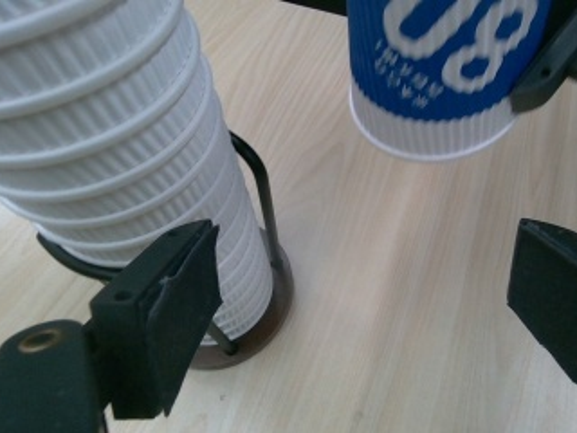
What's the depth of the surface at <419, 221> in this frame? 305 mm.
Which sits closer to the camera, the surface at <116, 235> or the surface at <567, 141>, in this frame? The surface at <116, 235>.
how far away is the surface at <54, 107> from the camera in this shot 92 mm.
